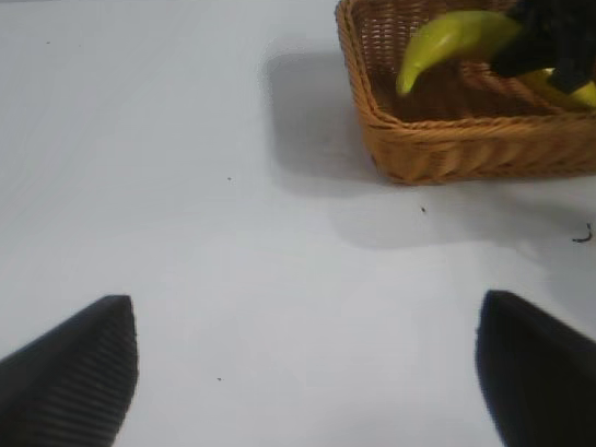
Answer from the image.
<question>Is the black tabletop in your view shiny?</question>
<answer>The tabletop is white, not black</answer>
<question>What's the depth of the banana near [454, 38] in this frame? In cm, please.</question>
<answer>41.2 centimeters</answer>
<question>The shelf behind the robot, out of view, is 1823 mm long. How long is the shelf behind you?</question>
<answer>The shelf is 1823 mm long.</answer>
<question>Tell me the distance from the camera to the spot at pixel [125, 209]. In cm, please.</question>
<answer>41.6 centimeters</answer>
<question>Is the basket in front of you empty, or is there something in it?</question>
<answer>There is something in it</answer>
<question>From the camera, how far is the basket near [481, 148]? In cm, please.</question>
<answer>38.2 centimeters</answer>
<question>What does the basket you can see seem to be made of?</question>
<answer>It seems to be made of woven wicker.</answer>
